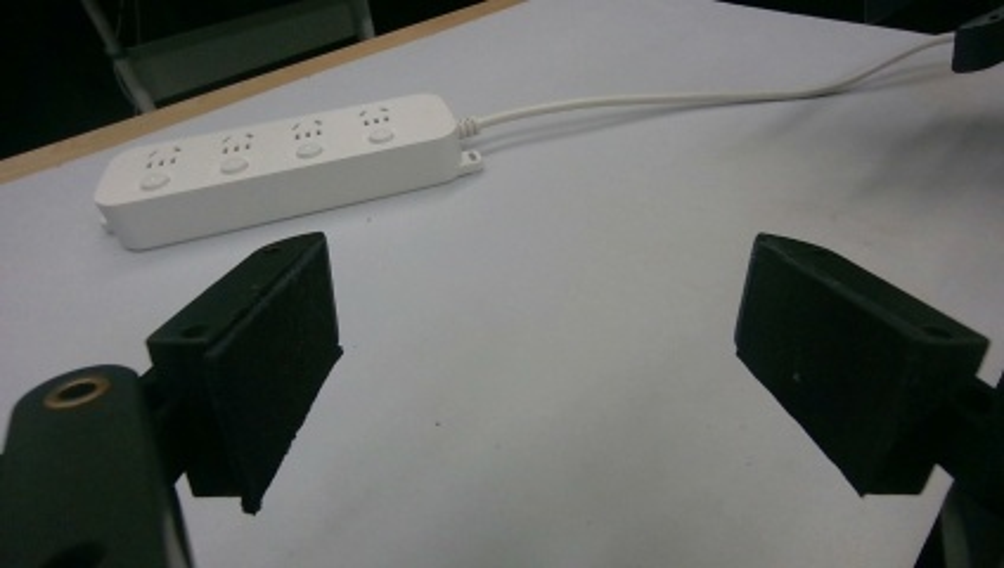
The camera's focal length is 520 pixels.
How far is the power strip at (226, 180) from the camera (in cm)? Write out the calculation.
Physical span ≈ 19.5 cm
Edges: (99, 208), (455, 130)
Span in the image = √((455 - 99)² + (208 - 130)²) = 364 px
Distance from the camera = focal length × physical span / span in the image = 520 × 19.5 / 364 = 27.9 cm
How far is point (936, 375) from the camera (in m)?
0.07
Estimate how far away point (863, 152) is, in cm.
32.0
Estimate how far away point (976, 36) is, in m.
0.22
